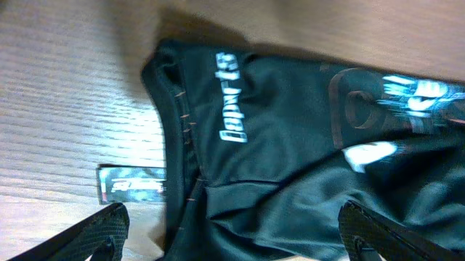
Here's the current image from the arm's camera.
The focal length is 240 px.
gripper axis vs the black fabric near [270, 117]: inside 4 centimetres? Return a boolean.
True
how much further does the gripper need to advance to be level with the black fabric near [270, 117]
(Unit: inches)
2.7
